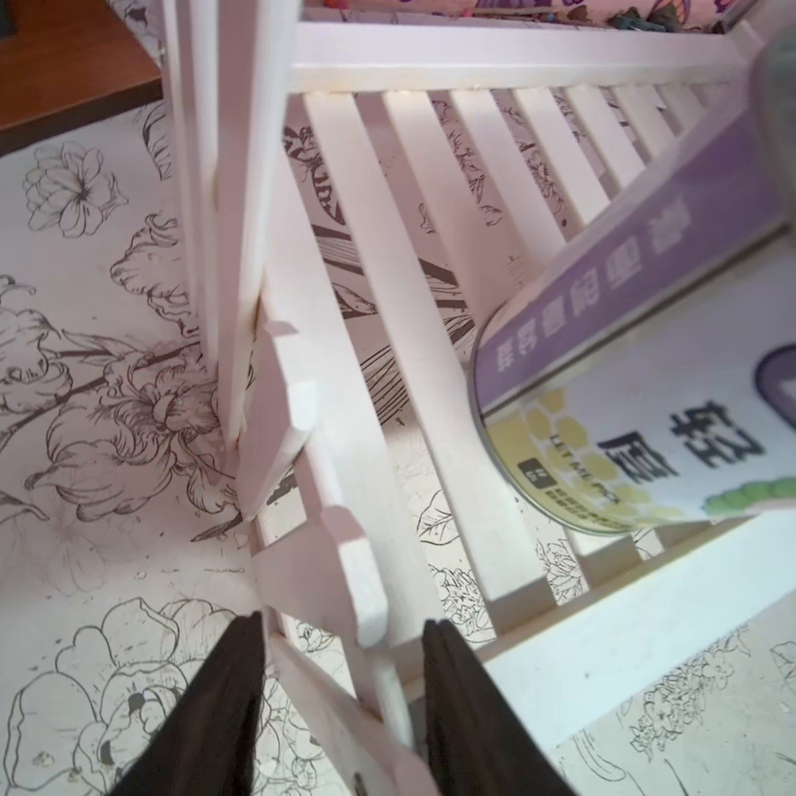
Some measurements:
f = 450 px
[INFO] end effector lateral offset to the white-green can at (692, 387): 0.057 m right
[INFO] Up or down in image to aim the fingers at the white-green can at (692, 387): Up
